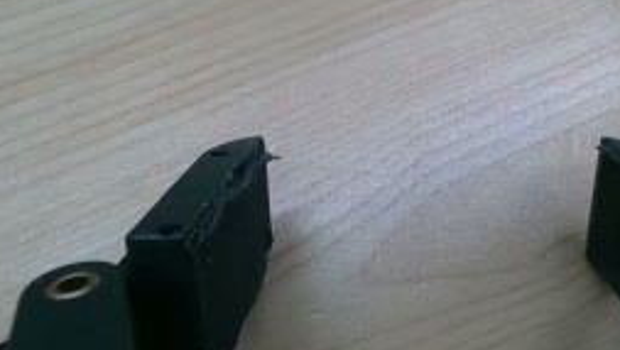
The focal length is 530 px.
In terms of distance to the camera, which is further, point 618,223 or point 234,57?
point 234,57

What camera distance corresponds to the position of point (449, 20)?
0.437 ft

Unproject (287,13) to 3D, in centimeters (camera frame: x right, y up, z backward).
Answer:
(-0.5, 4.2, -13.9)

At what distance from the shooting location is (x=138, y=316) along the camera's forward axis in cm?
7.3

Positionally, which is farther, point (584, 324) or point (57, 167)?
point (57, 167)

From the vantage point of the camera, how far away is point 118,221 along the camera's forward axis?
0.118 metres

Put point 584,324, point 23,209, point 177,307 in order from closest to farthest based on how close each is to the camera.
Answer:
point 177,307
point 584,324
point 23,209

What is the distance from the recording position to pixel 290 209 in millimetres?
115

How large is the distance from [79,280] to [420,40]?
0.310 ft

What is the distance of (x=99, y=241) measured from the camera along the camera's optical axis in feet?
0.382

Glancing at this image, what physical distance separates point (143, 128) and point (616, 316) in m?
0.108

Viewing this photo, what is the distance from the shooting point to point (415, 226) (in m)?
0.110

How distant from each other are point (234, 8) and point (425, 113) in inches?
2.31

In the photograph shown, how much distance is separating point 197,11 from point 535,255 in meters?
0.103

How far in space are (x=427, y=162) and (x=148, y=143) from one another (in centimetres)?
6.3

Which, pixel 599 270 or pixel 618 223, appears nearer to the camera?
pixel 618 223

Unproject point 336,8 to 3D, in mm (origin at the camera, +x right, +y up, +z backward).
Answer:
(7, 44, -138)

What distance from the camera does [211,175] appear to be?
0.277ft

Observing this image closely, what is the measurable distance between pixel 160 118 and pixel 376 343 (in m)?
0.070

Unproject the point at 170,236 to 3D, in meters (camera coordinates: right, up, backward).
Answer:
(-0.017, -0.007, -0.069)

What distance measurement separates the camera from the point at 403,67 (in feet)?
0.419

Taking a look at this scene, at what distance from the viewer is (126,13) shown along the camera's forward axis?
0.472 ft

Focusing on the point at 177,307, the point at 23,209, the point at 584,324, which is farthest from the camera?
the point at 23,209
